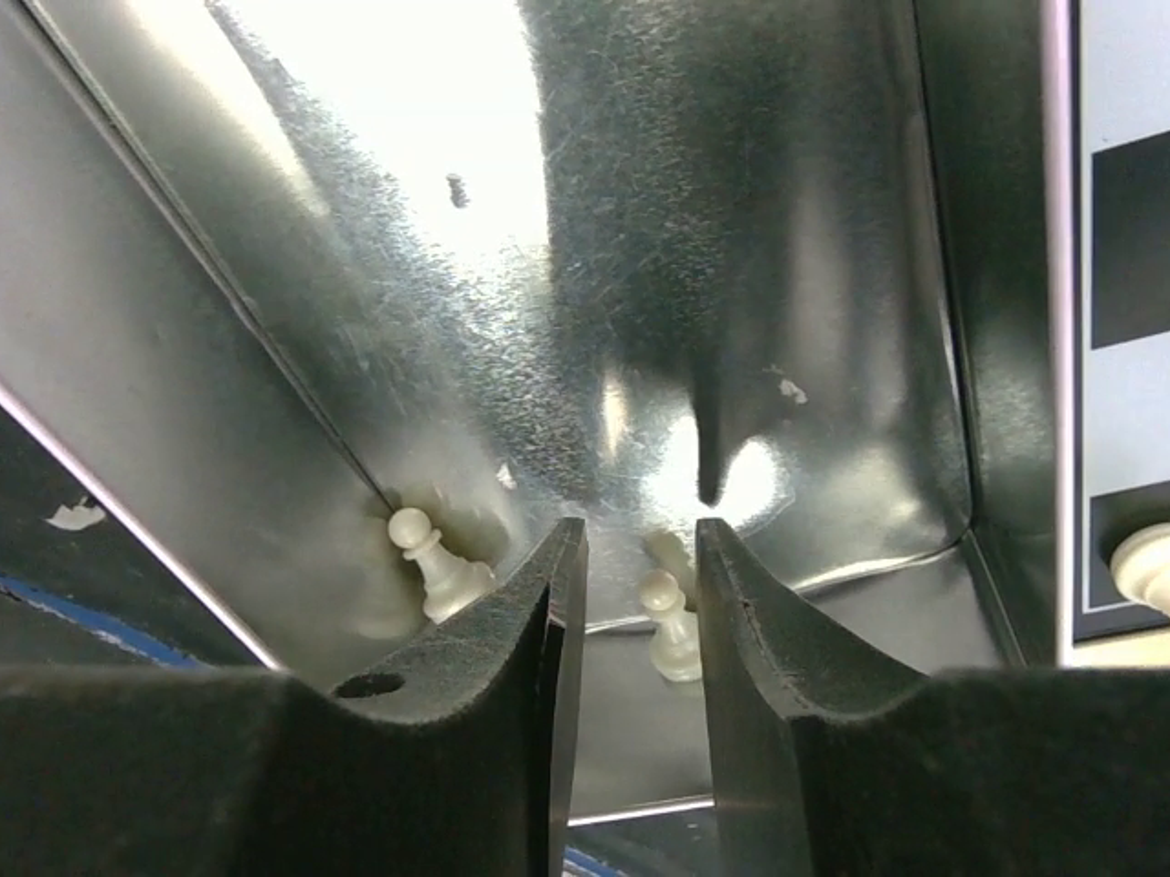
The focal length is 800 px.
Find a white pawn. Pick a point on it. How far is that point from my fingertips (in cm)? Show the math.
Where the fingertips would meet: pixel (640, 532), depth ≈ 15.0 cm
White pawn: pixel (675, 644), depth ≈ 16.4 cm
Ahead = object depth - fingertip depth = 16.4 - 15.0 = 1.4 cm
Right of the fingertips ≈ 0.7 cm
Down from the fingertips ≈ 2.4 cm
Distance = sqrt(ahead^2 + right^2 + down^2) = sqrt(1.4^2 + 0.7^2 + 2.4^2) = 2.9 cm
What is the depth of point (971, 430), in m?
0.14
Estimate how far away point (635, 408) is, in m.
0.14
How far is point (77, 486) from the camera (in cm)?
16.0
